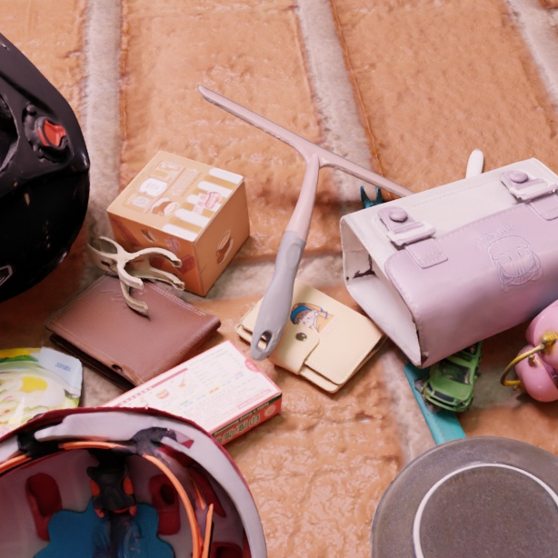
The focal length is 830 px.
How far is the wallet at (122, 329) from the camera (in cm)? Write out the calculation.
Edges: (46, 326), (220, 321)
Physical size ≈ 15.5 cm
Size in the image = √((220 − 46)² + (326 − 321)²) = 174 px
Depth = focal length × physical size ÷ size in the image = 830 × 15.5 ÷ 174 = 73.9 cm
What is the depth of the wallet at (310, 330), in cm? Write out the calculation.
Edges: (254, 305), (362, 365)
Physical size ≈ 11.0 cm
Size in the image = √((362 − 254)² + (365 − 305)²) = 124 px
Depth = focal length × physical size ÷ size in the image = 830 × 11.0 ÷ 124 = 73.6 cm
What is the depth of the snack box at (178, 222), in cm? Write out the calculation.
Edges: (132, 179), (238, 250)
Physical size ≈ 12.1 cm
Size in the image = √((238 − 132)² + (250 − 179)²) = 128 px
Depth = focal length × physical size ÷ size in the image = 830 × 12.1 ÷ 128 = 78.5 cm
